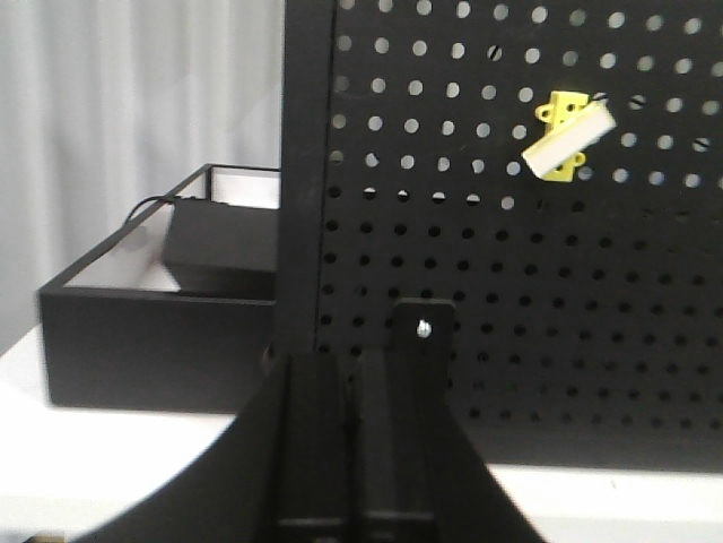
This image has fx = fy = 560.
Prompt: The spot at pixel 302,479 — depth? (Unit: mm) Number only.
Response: 75

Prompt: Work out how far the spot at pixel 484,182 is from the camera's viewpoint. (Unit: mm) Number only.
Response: 252

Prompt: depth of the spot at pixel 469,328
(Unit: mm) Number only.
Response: 275

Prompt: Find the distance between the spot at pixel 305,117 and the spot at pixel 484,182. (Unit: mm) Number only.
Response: 85

